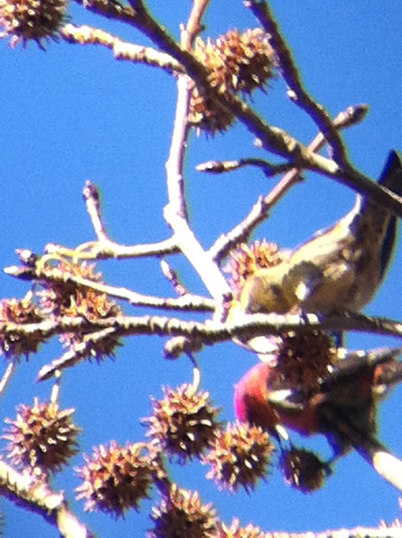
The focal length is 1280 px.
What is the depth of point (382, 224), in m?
0.68
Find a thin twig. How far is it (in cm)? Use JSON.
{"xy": [117, 291], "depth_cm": 58.1}
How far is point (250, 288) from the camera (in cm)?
71.6
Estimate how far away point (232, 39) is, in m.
0.64
